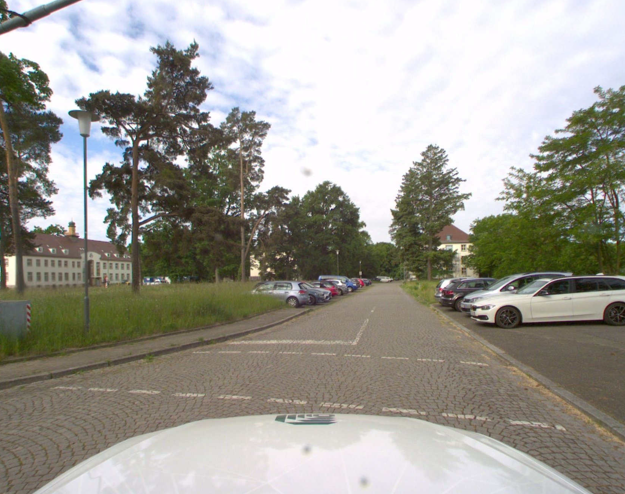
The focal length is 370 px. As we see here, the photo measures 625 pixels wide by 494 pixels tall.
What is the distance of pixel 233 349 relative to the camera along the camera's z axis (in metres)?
8.26

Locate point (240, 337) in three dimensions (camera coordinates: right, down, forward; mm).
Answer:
(-2105, 2594, 10251)

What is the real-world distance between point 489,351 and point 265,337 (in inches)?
220

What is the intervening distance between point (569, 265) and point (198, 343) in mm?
17667

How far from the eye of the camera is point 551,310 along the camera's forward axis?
1063 centimetres

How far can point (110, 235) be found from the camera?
65.3 meters

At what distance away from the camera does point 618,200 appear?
19119 mm

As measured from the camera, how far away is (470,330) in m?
11.0

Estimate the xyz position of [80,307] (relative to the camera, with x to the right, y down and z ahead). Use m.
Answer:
(-6.82, 1.76, 10.34)

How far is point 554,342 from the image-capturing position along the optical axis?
8.36 meters

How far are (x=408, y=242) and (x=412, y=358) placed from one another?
7538 centimetres

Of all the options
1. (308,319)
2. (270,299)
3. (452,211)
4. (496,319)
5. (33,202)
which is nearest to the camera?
(496,319)

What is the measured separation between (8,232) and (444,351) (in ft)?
177

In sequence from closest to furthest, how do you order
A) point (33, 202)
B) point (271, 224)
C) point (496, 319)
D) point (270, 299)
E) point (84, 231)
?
point (84, 231) → point (496, 319) → point (270, 299) → point (33, 202) → point (271, 224)

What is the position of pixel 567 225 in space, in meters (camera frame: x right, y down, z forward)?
(12.57, -1.00, 18.70)

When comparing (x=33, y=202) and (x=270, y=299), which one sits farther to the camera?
(x=33, y=202)

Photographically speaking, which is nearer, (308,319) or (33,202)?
(308,319)

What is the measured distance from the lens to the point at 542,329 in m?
10.4

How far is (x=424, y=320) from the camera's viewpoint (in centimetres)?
1335

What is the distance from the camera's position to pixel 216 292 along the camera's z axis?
13.5 meters

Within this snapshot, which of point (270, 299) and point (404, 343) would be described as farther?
point (270, 299)

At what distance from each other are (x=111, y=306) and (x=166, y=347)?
3.49 m

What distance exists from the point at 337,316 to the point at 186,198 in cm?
1175
